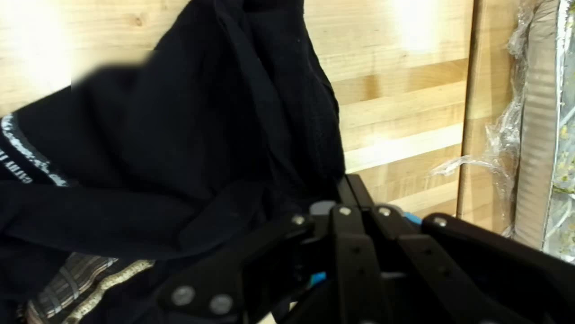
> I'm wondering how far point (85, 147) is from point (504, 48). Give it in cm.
About 45.9 centimetres.
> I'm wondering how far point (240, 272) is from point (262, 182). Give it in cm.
About 18.7 centimetres.
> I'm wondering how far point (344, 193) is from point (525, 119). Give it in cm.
About 41.1 centimetres.
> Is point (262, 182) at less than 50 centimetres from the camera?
yep
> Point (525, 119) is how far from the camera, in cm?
Approximately 43.1 centimetres.
